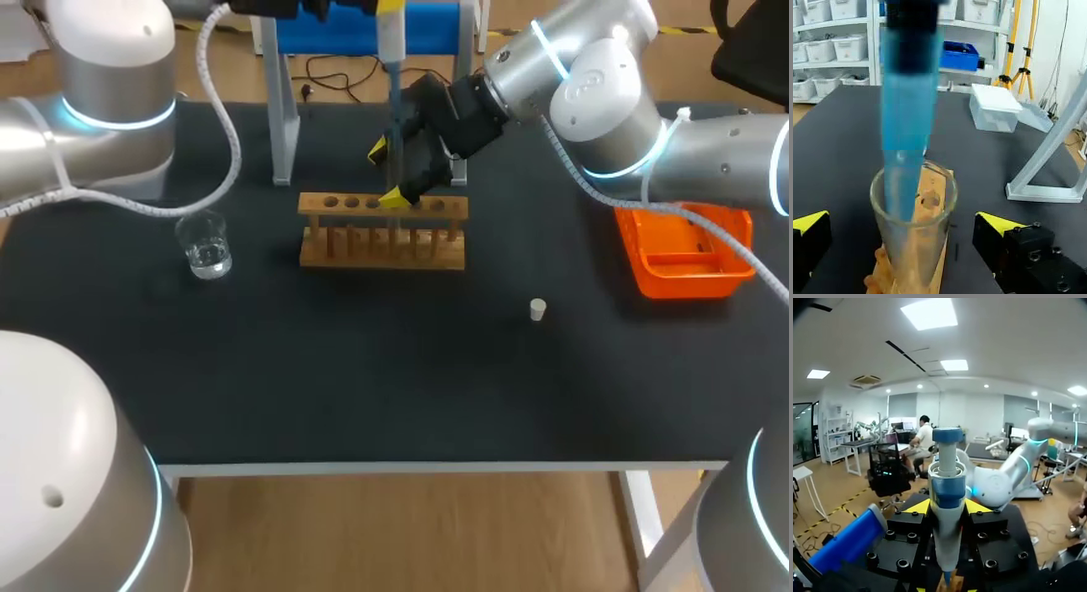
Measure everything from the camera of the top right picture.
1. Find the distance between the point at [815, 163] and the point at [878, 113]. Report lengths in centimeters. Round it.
approximately 21 centimeters
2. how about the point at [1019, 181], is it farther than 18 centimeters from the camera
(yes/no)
yes
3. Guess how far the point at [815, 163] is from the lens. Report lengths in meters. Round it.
approximately 0.32 meters
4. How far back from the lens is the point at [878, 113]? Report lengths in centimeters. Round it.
approximately 48 centimeters
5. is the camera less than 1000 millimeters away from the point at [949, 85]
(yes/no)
no
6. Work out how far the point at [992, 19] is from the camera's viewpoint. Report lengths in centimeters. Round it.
approximately 142 centimeters
